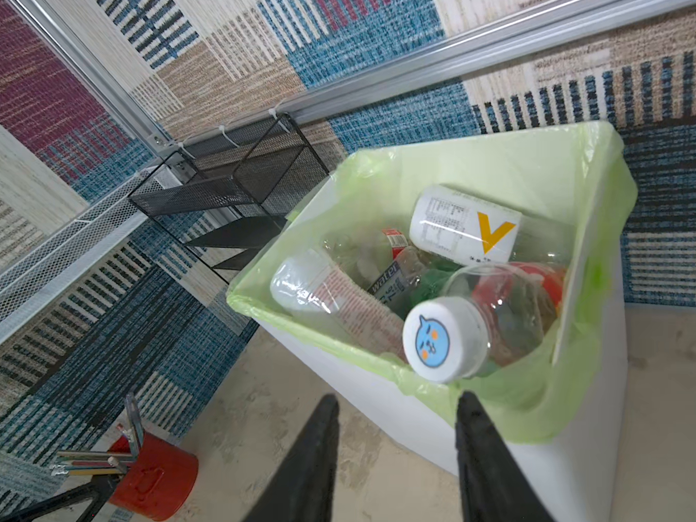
[request] How far is the bin at (554,172) from where the picture was taken?
Options: 14.6 centimetres | 30.1 centimetres
[reply] 30.1 centimetres
[request] I need to line up with the bin at (554,172). How far sideways?
Options: 13.2 centimetres left | 13.2 centimetres right
[reply] 13.2 centimetres right
